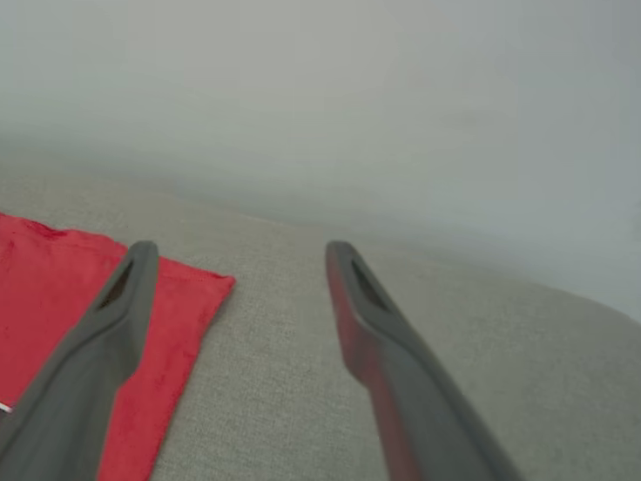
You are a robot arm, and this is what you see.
<question>What's the camera depth reading for the surface at 156,398? Use a full sentence.</question>
<answer>In camera coordinates, the surface at 156,398 has a depth of 10.5 in.</answer>
<question>The surface at 320,293 — depth? Use a full sentence.</question>
<answer>The estimated depth of the surface at 320,293 from the camera is 13.9 in.</answer>
<question>camera to the surface at 310,478 distance pls
Use a full sentence.</question>
<answer>From the look of it, the surface at 310,478 is 10.4 in from the camera.</answer>
<question>How much distance lies between the surface at 310,478 and the surface at 617,151, point to point? Use a full sentence.</question>
<answer>A string stretched from the surface at 310,478 to the surface at 617,151 would measure 15.5 in.</answer>
<question>Distance, the surface at 579,445 to the surface at 320,293? Use a full sentence.</question>
<answer>The 3D distance between the surface at 579,445 and the surface at 320,293 comes to 8.0 in.</answer>
<question>Need depth of the surface at 130,412 from the camera. Use a full sentence.</question>
<answer>From the viewpoint of this photo, the surface at 130,412 is 10.1 in away.</answer>
